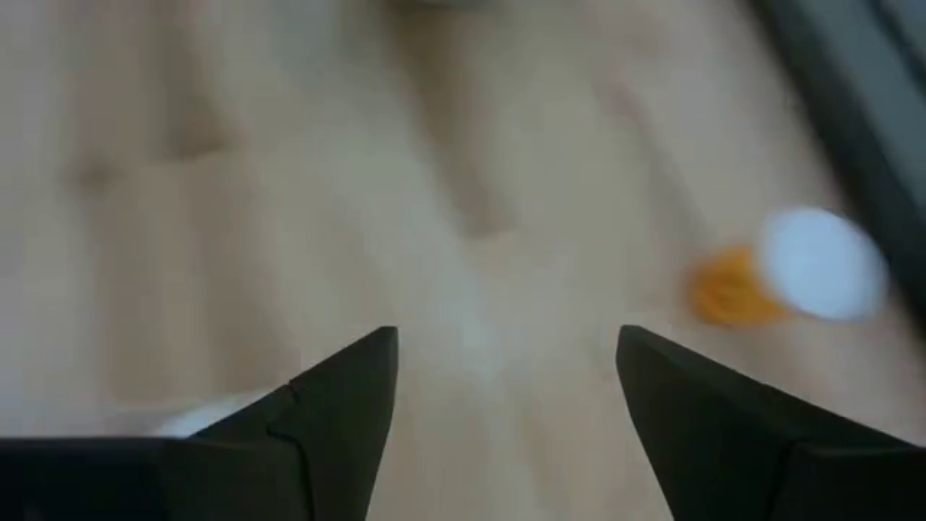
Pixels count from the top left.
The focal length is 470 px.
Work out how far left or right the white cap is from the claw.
13.6 cm to the right

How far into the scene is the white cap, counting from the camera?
approximately 19.1 cm

